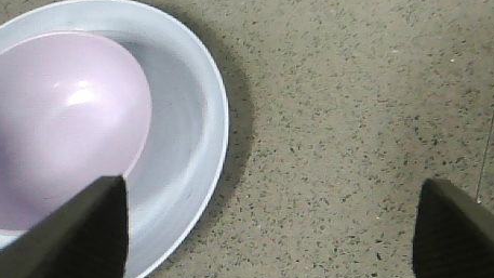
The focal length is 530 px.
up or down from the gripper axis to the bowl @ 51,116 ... down
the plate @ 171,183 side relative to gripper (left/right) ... left
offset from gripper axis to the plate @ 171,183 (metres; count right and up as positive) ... (-0.067, -0.117)
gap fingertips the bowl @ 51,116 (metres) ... 0.315
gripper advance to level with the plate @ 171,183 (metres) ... 0.204
